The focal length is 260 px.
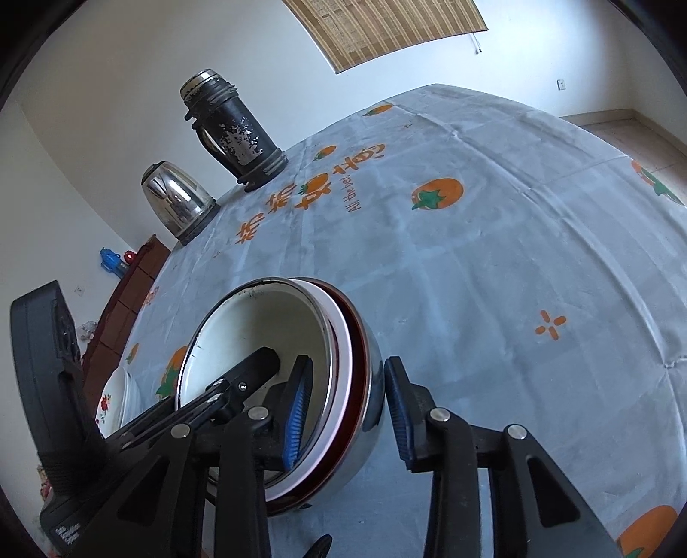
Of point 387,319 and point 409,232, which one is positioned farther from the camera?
point 409,232

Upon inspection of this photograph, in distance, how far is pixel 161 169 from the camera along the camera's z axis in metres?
0.515

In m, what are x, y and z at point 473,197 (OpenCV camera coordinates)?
(0.115, -0.088, 0.206)

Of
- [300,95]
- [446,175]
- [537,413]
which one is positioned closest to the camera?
[537,413]

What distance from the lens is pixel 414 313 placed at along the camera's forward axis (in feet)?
0.557

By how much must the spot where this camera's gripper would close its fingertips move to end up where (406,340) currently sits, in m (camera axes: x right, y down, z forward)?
(0.036, -0.009, 0.031)

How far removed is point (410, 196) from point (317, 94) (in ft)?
5.515

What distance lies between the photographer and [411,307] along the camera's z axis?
17.3cm

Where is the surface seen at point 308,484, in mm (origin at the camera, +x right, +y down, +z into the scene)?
(-13, 64, 72)

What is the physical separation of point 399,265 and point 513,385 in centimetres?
12.2

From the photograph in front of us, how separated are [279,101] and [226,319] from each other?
1.844 m

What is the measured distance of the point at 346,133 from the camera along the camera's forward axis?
1.690ft

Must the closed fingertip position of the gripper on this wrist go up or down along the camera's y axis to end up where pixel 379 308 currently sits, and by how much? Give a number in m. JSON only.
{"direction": "up", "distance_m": 0.027}

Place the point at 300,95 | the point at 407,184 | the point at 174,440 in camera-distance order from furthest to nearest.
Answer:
the point at 300,95
the point at 407,184
the point at 174,440

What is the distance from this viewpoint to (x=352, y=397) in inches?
3.41

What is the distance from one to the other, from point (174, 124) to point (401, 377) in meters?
2.238

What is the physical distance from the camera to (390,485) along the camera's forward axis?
4.35 inches

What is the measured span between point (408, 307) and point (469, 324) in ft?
0.143

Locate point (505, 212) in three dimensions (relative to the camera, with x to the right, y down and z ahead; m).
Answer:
(0.129, -0.068, 0.179)

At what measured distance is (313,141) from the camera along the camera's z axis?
0.618 m

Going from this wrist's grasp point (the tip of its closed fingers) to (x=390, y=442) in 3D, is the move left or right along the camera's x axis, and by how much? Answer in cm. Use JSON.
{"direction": "right", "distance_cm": 2.3}

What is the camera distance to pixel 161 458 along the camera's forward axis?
2.06 inches

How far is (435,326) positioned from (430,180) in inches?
6.85

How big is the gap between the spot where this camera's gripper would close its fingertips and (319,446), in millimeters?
55

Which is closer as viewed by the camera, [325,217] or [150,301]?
[325,217]

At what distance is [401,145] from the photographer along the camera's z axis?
34.0 centimetres

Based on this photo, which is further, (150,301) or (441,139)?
(150,301)
